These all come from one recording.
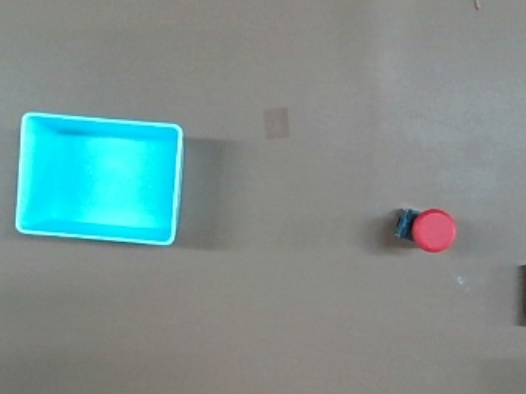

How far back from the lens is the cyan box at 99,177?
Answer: approx. 60.9 cm
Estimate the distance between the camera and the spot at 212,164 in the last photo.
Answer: approx. 61.1 cm
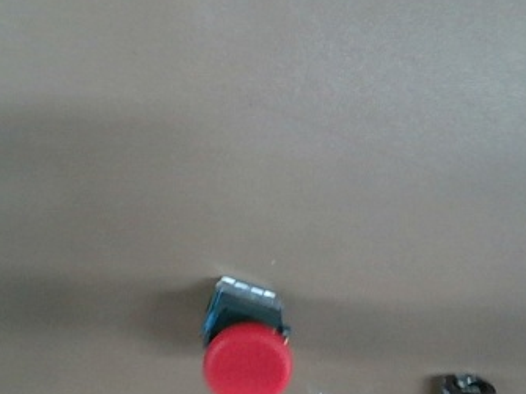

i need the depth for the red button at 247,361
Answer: approx. 25.4 cm
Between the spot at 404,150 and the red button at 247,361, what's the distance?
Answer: approx. 14.2 cm
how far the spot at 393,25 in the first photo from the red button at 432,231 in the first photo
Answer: approx. 21.4 cm
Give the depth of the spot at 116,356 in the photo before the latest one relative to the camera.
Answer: approx. 60.9 cm
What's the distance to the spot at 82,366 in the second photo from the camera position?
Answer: approx. 32.8 cm
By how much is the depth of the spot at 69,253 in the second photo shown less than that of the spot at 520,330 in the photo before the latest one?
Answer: 29.7 cm
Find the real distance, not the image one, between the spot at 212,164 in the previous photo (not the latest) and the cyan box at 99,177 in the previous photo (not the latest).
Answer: approx. 11.4 cm
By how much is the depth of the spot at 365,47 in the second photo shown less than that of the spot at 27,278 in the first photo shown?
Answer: 29.6 cm
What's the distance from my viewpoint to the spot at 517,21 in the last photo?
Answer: approx. 31.6 cm
